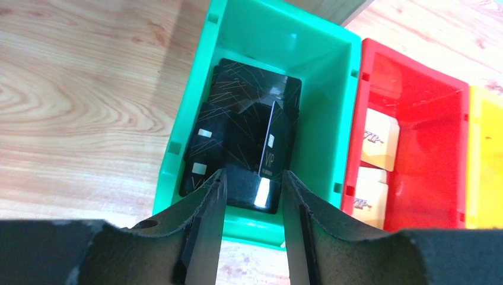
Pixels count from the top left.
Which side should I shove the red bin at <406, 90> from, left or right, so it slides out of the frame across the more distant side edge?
Right.
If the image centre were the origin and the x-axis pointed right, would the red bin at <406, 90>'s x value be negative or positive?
Positive.
